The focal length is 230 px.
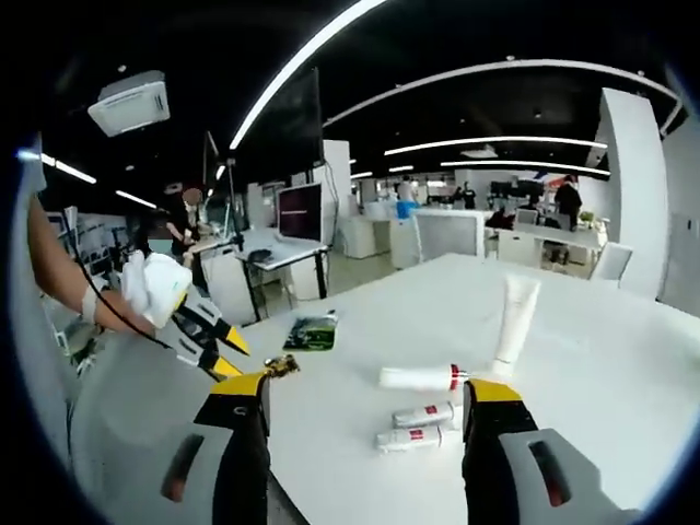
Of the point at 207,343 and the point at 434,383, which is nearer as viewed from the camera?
the point at 207,343

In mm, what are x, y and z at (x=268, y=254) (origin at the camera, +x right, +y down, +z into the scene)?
(-348, -72, 787)

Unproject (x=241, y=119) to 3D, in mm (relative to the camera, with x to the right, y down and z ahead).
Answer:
(-1926, -2413, 2627)

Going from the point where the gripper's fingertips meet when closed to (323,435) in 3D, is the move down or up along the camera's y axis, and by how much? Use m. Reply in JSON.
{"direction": "down", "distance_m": 0.169}

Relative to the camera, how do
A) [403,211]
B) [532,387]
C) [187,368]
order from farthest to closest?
1. [403,211]
2. [187,368]
3. [532,387]

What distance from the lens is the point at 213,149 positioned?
1154 millimetres

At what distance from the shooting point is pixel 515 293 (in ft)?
0.978

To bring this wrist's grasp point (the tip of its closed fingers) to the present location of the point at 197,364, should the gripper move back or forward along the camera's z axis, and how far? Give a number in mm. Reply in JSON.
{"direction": "forward", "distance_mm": 83}

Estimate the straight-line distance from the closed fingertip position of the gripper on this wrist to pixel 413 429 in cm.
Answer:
18.7

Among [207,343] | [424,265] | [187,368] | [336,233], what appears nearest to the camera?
[207,343]

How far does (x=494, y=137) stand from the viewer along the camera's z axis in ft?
11.885

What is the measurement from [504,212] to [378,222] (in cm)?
227.3

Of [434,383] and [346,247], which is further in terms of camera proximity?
[346,247]

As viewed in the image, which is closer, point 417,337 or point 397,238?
point 417,337

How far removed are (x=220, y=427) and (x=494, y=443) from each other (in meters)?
0.095

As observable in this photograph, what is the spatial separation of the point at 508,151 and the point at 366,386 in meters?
5.925

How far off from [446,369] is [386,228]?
3.779 metres

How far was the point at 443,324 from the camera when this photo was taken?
533mm

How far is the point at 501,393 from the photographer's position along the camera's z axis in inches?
3.27

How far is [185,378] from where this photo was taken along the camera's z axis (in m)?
0.331

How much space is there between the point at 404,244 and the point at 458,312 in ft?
8.548

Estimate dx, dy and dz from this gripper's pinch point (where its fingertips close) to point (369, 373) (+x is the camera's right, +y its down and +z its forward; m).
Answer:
(-0.003, 0.124, 0.263)

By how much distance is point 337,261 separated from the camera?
395.1 cm

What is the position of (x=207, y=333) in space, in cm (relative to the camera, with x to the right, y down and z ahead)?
(-20.7, 7.7, 24.6)

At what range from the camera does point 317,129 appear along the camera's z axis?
580mm

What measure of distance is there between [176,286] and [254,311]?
1644 millimetres

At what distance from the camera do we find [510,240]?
197.1 cm
